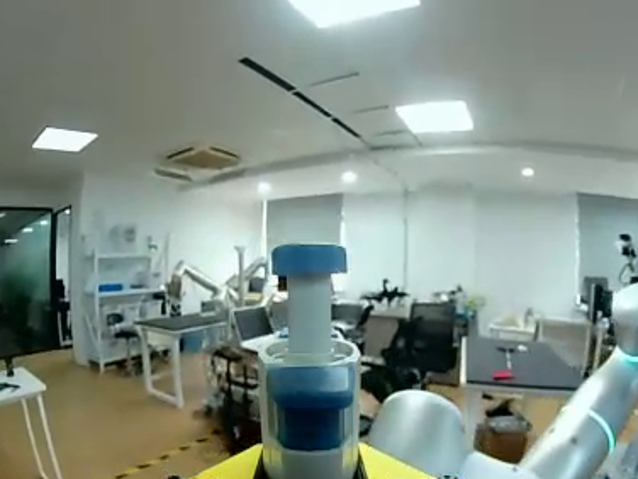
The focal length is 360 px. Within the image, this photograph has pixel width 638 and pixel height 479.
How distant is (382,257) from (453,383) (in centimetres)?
230.9

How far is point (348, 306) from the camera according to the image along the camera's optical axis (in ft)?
16.21

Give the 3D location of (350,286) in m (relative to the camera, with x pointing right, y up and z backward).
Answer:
(0.500, -0.737, -5.676)

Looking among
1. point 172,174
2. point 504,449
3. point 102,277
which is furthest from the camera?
point 172,174

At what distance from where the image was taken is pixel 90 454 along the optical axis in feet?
5.89

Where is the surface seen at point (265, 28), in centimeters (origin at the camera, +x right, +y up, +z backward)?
(-28.6, 124.1, -180.9)

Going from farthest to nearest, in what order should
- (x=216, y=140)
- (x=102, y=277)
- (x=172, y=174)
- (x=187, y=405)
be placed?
(x=172, y=174)
(x=102, y=277)
(x=216, y=140)
(x=187, y=405)

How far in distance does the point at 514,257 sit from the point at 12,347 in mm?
7581

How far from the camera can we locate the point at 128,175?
180.86 inches

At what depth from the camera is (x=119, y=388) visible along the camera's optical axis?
3170 mm

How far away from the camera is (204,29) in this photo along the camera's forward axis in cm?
176.0

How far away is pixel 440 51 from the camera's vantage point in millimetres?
1974

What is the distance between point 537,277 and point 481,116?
276.3cm

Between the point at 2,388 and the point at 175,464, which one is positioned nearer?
the point at 2,388

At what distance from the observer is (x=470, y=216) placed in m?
4.86

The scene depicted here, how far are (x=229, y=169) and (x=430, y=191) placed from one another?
9.427 ft

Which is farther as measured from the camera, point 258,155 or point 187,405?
point 258,155

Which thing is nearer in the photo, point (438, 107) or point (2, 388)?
point (2, 388)

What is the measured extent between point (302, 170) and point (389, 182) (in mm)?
1347

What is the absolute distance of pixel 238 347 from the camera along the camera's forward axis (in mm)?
2190

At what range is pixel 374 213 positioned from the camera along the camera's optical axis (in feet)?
18.23

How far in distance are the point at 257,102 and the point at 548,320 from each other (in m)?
4.35

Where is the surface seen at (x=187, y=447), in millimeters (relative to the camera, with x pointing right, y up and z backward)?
(-940, -1434, -2110)
